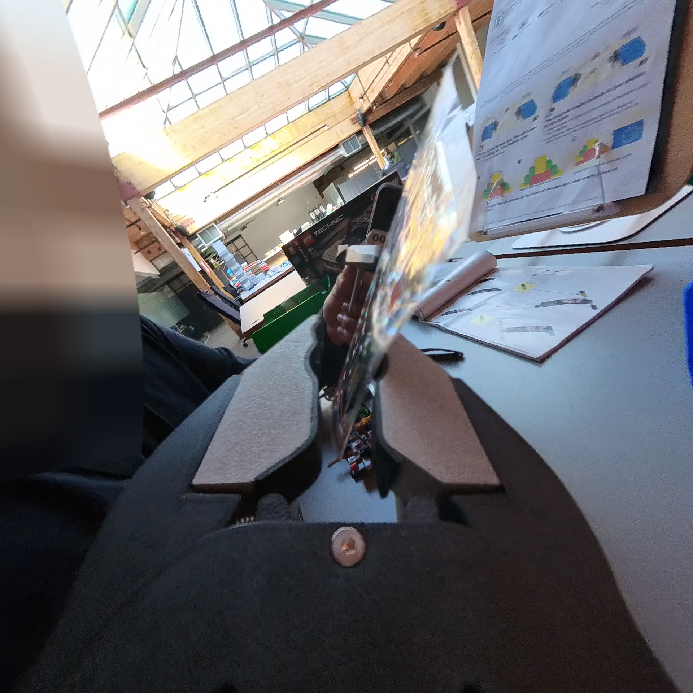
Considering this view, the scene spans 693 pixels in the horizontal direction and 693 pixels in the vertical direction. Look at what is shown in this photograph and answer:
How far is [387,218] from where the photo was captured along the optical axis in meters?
0.339

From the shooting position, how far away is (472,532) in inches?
2.05

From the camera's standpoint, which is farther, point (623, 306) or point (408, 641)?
point (623, 306)

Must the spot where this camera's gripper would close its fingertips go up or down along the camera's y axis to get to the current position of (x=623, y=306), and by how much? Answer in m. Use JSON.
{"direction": "up", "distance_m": 0.032}

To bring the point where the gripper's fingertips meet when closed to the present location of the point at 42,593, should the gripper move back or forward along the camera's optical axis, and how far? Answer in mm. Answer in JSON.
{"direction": "forward", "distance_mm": 65}

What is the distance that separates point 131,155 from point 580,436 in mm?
6451

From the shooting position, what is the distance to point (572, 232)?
54.4 centimetres

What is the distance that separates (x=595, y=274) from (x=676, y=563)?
1.206 ft

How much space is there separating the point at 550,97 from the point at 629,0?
0.350ft

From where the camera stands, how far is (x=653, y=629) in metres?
0.154

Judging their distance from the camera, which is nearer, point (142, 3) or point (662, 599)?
point (662, 599)

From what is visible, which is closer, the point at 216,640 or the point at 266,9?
the point at 216,640

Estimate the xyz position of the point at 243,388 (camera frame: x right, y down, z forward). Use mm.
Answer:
(-32, 13, 90)

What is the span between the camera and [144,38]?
449.1 cm

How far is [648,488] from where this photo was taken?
0.658 feet

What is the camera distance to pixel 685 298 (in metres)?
0.191

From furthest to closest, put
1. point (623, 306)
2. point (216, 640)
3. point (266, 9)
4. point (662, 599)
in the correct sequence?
point (266, 9) > point (623, 306) > point (662, 599) > point (216, 640)

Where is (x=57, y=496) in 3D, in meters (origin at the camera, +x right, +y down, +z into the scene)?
(-0.260, 0.136, 0.262)

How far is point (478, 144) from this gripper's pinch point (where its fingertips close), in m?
0.629

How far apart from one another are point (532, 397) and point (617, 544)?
0.142 metres

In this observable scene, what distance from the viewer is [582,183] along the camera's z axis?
1.409ft

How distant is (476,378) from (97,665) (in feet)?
1.282

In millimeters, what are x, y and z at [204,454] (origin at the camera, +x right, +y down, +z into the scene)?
(-34, 26, 69)

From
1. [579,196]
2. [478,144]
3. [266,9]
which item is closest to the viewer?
[579,196]

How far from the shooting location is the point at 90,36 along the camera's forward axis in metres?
4.146

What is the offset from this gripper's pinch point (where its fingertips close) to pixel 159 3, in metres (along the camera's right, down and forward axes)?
(-2.784, -5.095, 4.173)

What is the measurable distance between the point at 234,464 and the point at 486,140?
71.1cm
